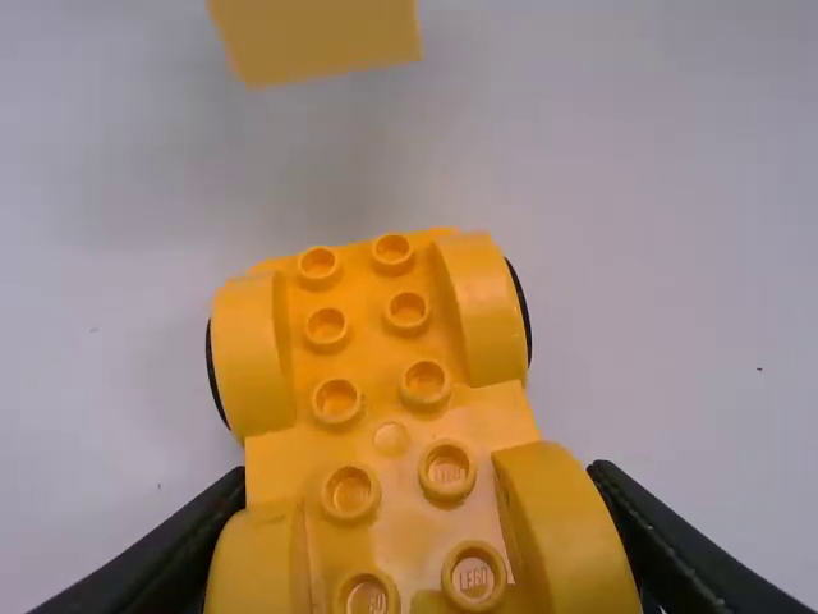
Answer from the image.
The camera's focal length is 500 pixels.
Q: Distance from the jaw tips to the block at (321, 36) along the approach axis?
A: 1.0 inches.
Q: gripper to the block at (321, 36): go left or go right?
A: Left.
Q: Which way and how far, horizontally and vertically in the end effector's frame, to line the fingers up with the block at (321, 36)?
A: Left 0.7 inches, up 3.1 inches.
